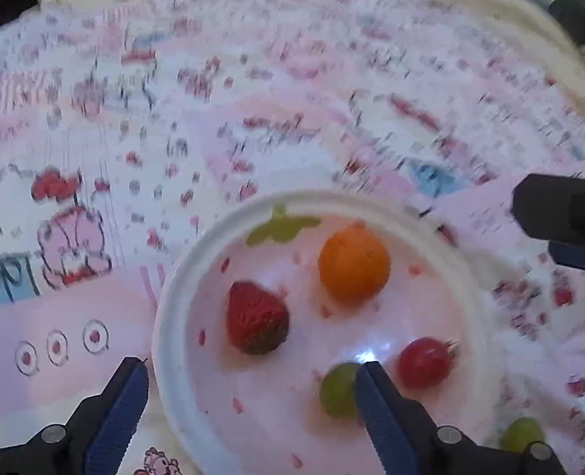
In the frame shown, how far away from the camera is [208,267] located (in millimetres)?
186

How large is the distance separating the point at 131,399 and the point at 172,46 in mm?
392

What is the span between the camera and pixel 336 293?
0.654ft

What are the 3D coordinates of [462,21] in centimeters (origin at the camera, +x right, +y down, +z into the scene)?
(42.1, -52.5, 63.9)

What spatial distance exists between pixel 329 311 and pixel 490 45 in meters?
0.73

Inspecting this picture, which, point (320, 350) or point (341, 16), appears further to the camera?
point (341, 16)

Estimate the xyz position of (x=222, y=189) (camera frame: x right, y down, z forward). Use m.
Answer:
(-0.046, -0.032, 0.223)

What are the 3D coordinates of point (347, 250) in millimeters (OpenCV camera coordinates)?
(31, 7, 194)

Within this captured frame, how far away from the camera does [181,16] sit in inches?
17.22

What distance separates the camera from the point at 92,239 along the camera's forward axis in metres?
0.18

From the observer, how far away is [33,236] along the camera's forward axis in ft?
0.55

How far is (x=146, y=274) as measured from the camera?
17.6 cm

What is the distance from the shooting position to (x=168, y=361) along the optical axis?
0.14m

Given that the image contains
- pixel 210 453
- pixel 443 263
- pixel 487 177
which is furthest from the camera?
pixel 487 177

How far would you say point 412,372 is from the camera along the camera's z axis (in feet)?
0.56

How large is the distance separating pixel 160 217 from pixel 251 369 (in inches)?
4.21

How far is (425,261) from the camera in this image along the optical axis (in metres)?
0.22

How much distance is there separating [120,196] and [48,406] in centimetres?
14.0

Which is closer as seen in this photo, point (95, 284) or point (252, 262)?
point (95, 284)

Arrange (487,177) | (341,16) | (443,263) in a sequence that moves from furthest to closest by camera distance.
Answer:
(341,16)
(487,177)
(443,263)

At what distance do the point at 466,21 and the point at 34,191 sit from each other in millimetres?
909

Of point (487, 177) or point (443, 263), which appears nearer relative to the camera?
point (443, 263)

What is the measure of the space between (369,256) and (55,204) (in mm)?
204
